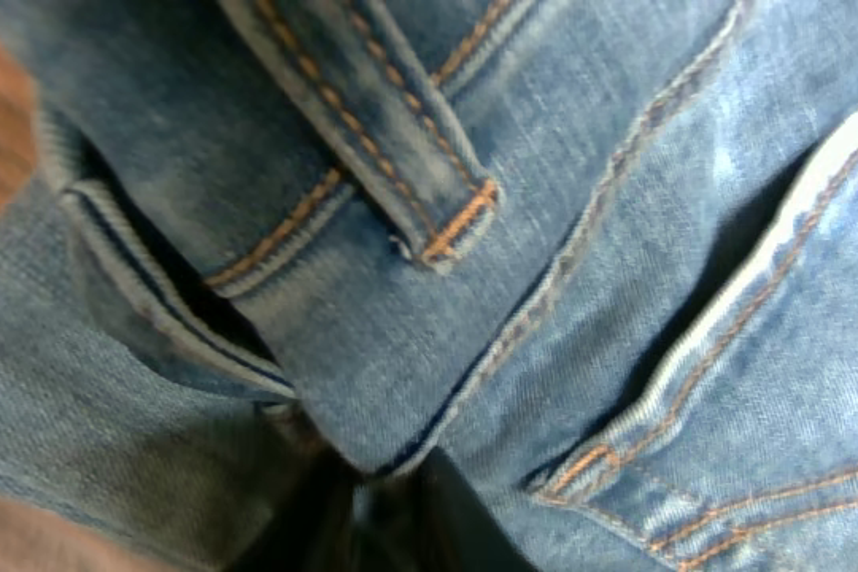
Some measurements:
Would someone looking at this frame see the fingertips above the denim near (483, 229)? No.
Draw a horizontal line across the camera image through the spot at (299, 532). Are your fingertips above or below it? In the camera image, the fingertips are above the spot at (299, 532).
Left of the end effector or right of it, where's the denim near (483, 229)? Right!
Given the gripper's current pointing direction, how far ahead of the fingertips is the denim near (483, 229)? Estimated 0.5 in.
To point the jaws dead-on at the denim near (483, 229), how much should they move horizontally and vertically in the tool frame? You'd move 0.7 in right and 1.7 in up.
